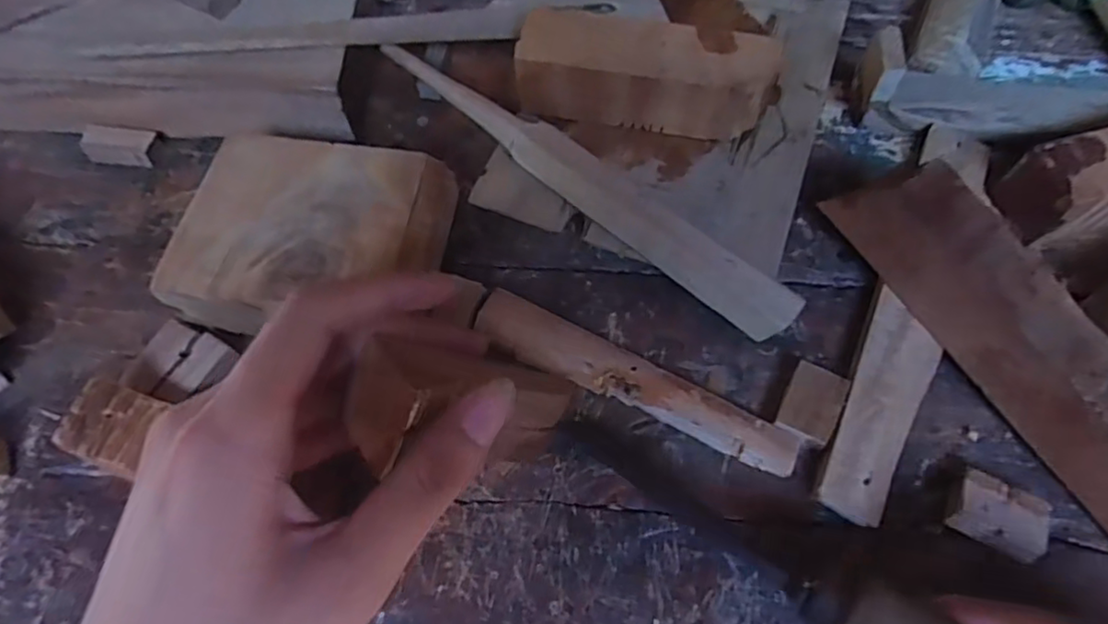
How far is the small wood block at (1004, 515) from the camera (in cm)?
25.0
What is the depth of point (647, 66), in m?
0.302
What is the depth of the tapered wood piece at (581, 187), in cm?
30.3
